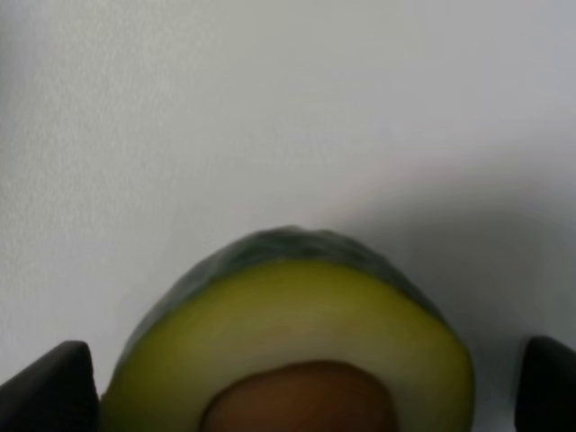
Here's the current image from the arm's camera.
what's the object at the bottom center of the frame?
It's a halved avocado, or a toy one, with the pit showing.
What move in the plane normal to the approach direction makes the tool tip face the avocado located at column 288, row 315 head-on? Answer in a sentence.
Centering the claw on the avocado located at column 288, row 315 means moving it 0.4 centimetres left and 3.0 centimetres up.
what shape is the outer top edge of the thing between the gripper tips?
Rounded, like an arch
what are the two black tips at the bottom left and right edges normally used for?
Gripping and holding objects
